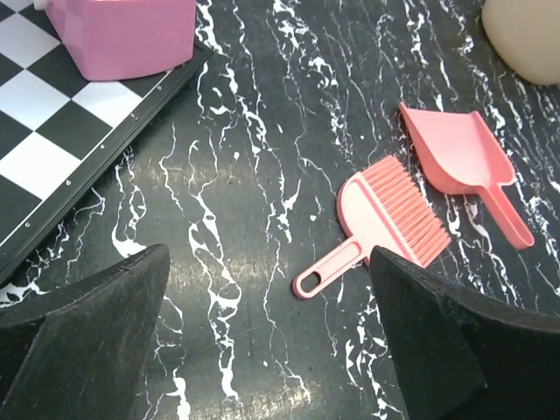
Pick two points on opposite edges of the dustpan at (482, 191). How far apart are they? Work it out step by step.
Real size ≈ 19.6 cm
Edge pixels: (431, 111), (519, 249)
Size in pixels = sqrt((519 - 431)^2 + (249 - 111)^2) = 164 px
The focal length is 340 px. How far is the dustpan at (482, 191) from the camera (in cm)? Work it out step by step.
Depth = focal length * real size / size in pixels = 340 * 19.6 / 164 = 40.6 cm
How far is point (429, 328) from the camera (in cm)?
9.4
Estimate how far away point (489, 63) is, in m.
0.571
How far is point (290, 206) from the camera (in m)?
0.315
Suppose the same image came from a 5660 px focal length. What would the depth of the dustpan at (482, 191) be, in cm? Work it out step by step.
Depth = focal length * real size / size in pixels = 5660 * 19.6 / 164 = 676.4 cm
